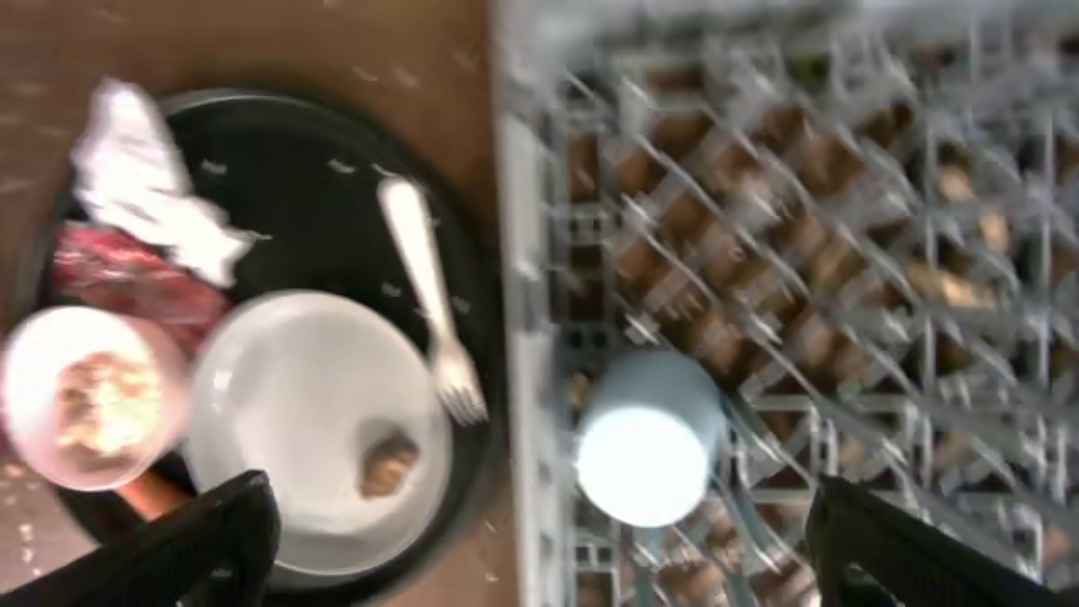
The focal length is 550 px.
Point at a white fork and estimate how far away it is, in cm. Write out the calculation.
Position in the image: (407, 213)
Edges: (395, 177), (470, 424)
Size in the image = √((470 − 395)² + (424 − 177)²) = 258 px
Physical size ≈ 16.4 cm
Distance from the camera = focal length × physical size ÷ size in the image = 550 × 16.4 ÷ 258 = 35.0 cm
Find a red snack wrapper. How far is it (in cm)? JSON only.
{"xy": [110, 270], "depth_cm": 38.3}
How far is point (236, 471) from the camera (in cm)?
38.5
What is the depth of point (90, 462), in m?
0.363
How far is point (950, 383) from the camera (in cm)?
29.9
